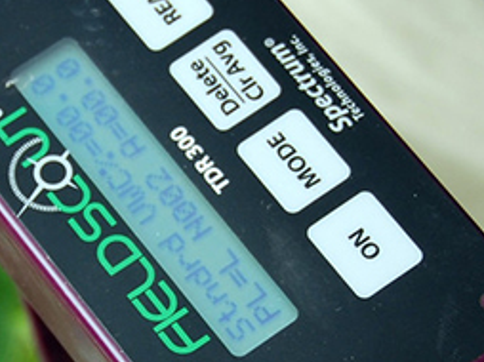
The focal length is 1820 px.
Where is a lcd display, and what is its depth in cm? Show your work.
Pixel: (155, 197)
Endpoints: (40, 56), (269, 338)
Size in the image = sqrt((269 - 40)^2 + (338 - 56)^2) = 363 px
Real size ≈ 6.8 cm
Depth = focal length * real size / size in the image = 1820 * 6.8 / 363 = 34.1 cm
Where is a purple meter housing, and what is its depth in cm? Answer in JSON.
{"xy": [204, 216], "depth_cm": 33.9}
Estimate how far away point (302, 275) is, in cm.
33.2
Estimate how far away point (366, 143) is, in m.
0.342
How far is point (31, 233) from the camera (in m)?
0.334
